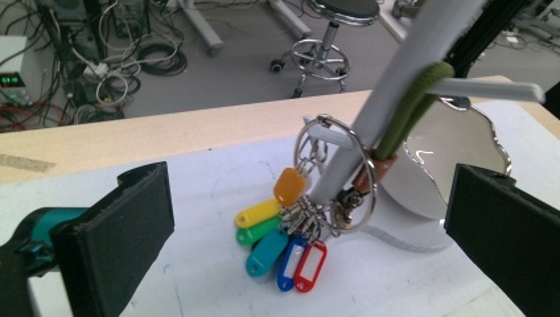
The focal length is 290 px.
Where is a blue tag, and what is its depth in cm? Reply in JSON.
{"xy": [263, 256], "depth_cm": 25.6}
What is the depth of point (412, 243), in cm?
29.7
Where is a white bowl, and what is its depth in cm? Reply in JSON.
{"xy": [452, 138], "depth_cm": 32.4}
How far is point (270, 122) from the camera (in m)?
0.40
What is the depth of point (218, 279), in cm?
24.8
